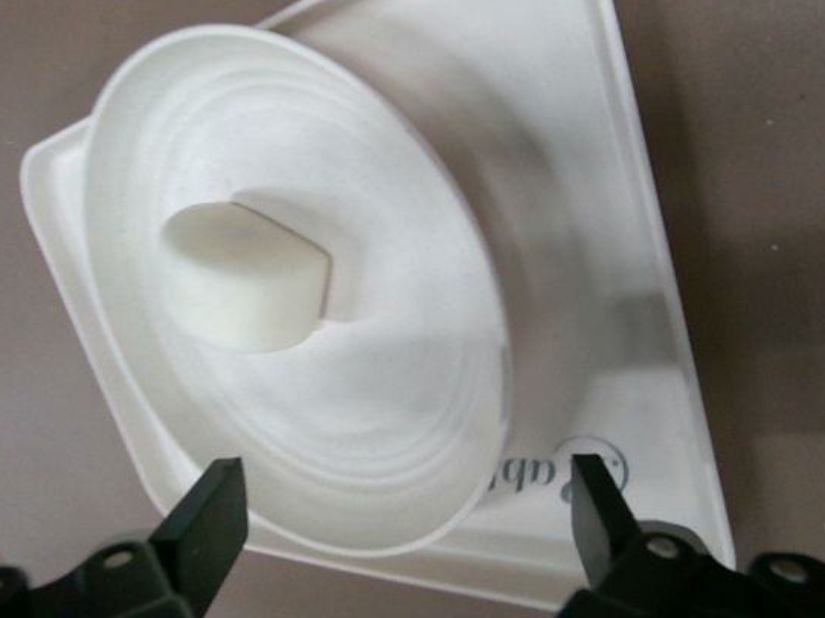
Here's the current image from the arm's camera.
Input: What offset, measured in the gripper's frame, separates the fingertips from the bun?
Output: 2.2 inches left, 1.9 inches up and 1.6 inches forward in the gripper frame.
